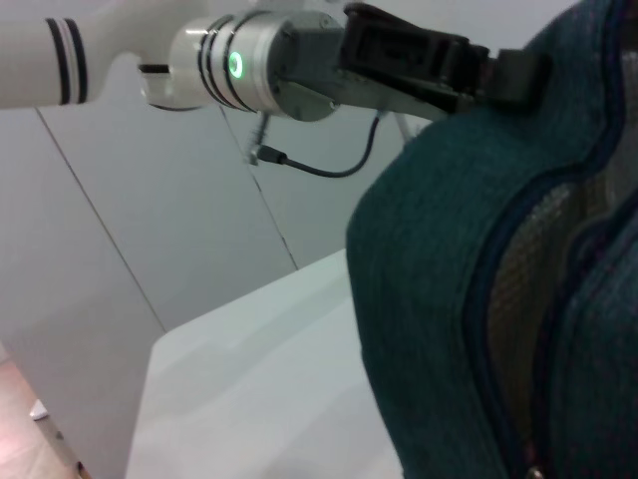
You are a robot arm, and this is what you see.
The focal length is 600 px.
Q: Compare the depth of the spot at pixel <191, 337> and the spot at pixel <173, 220>. Which is farther?
A: The spot at pixel <173, 220>
Q: Tell me how far into the scene the spot at pixel <16, 282> sits, measured from the camera.
A: 140 centimetres
Q: Give me the depth of the spot at pixel <174, 216>.
A: 142 centimetres
Q: How much is the distance from the spot at pixel <44, 182> to the spot at pixel <56, 196>?
A: 4 centimetres
Q: depth of the spot at pixel <103, 310>
A: 145 centimetres
Q: Distance of the spot at pixel <44, 182> from the lens?
A: 135 centimetres
Q: Quick one: depth of the spot at pixel <56, 196>?
A: 136 centimetres
